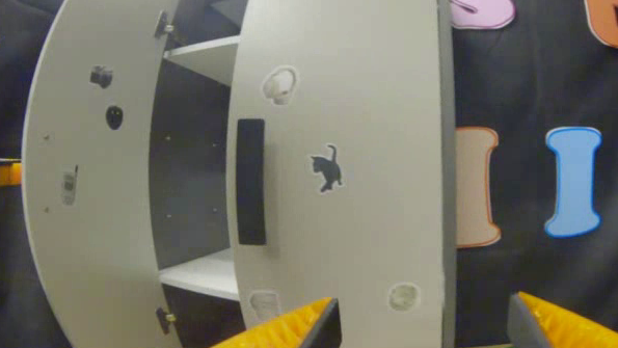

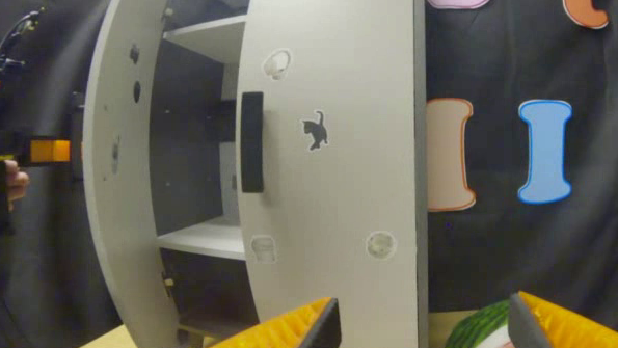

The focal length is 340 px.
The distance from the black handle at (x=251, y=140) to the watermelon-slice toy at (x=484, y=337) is 0.64 metres.
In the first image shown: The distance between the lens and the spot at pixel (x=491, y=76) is 0.69 metres.
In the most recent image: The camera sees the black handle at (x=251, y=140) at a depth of 0.46 metres.
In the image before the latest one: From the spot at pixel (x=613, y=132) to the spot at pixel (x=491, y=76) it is 0.39 metres.
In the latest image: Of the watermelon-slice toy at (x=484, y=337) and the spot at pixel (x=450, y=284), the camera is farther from the spot at pixel (x=450, y=284).
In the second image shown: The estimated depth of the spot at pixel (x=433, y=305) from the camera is 0.89 metres.
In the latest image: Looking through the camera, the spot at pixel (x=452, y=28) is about 0.75 metres away.
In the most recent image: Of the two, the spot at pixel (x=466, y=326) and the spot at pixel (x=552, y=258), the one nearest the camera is the spot at pixel (x=466, y=326).
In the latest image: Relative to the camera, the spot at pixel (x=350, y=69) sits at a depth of 0.47 metres.
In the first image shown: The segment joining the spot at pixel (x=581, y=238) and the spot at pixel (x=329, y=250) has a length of 0.70 metres.
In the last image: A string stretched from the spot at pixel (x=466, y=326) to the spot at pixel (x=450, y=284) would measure 0.24 metres.
